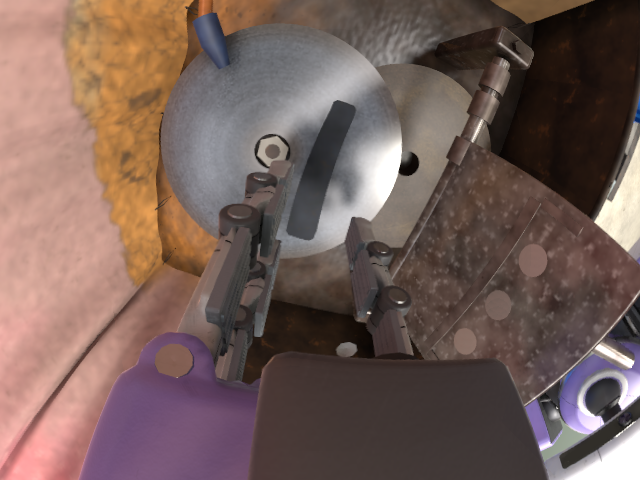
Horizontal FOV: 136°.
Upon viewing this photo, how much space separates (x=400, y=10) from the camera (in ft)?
0.606

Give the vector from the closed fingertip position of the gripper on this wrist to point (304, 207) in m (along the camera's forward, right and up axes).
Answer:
(0.043, -0.009, 0.025)

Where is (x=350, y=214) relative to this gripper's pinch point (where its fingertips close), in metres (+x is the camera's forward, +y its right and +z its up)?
(0.048, 0.025, 0.020)

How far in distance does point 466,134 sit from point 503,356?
0.471ft

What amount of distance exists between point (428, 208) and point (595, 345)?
0.145 meters

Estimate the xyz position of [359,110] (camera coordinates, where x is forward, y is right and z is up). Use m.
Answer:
(0.161, 0.026, 0.085)

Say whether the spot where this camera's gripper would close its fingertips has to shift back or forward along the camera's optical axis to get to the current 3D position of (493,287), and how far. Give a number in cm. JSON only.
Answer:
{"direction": "back", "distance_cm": 1.9}

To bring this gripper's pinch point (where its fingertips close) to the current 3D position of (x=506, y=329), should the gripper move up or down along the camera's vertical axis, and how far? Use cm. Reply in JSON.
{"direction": "down", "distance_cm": 5.1}

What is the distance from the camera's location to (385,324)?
0.102 metres

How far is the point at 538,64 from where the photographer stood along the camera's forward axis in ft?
0.582

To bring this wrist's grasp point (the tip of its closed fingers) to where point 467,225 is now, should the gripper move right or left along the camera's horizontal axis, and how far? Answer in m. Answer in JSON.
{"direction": "right", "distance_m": 0.097}

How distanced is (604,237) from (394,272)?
159 mm

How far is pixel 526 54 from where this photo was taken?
110 millimetres

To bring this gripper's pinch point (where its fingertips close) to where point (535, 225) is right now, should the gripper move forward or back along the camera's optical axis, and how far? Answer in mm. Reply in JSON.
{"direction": "back", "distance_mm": 41}

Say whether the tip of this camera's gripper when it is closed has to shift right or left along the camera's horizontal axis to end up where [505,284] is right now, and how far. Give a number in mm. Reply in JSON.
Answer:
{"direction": "right", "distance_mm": 109}

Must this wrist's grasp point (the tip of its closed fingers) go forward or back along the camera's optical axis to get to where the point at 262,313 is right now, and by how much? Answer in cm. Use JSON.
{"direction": "back", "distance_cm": 3.1}

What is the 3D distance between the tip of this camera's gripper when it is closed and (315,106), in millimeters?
88

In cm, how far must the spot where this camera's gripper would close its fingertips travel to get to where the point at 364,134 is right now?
8.0

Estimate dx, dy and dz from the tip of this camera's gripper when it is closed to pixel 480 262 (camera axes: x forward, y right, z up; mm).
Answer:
(-9, 101, -13)

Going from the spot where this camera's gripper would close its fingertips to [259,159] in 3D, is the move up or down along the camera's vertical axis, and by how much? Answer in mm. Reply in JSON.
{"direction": "up", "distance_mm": 59}
